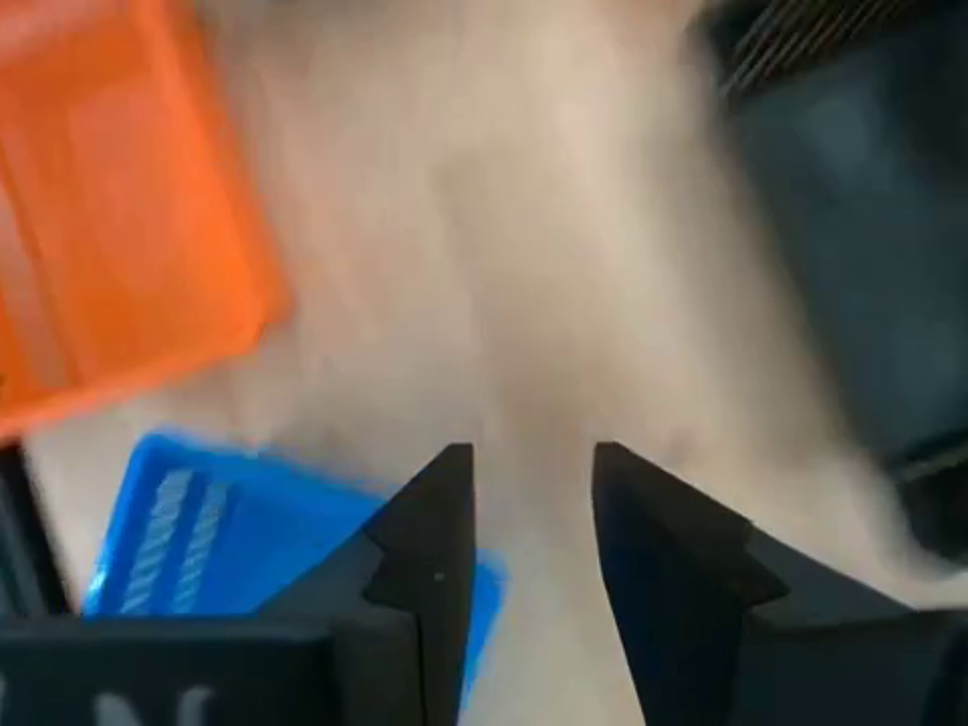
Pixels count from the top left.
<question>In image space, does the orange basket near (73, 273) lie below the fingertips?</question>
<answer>no</answer>
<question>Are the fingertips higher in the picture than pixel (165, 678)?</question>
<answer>yes</answer>
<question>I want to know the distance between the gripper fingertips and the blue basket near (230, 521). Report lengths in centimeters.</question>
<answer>17.9</answer>
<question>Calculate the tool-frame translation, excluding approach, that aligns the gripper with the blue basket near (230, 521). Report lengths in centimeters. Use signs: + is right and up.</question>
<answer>(-10.7, -8.7)</answer>
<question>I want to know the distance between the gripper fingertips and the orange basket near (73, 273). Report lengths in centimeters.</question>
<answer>22.7</answer>
